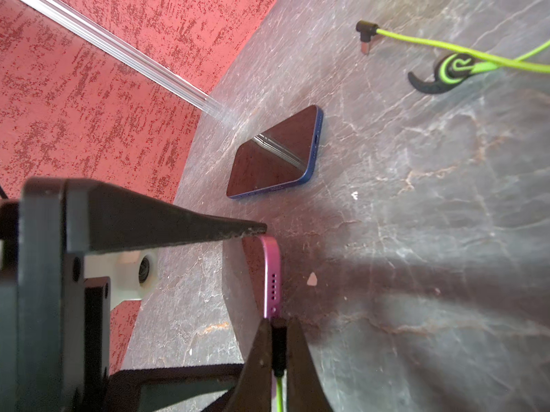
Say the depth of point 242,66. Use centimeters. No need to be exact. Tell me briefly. That's 48 centimetres.
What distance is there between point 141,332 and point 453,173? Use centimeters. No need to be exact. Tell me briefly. approx 54 centimetres
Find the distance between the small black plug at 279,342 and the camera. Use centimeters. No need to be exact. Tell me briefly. That's 9 centimetres.
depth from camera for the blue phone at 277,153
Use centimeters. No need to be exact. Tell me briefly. I'd estimate 23 centimetres.
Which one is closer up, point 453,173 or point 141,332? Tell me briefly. Point 453,173 is closer to the camera.
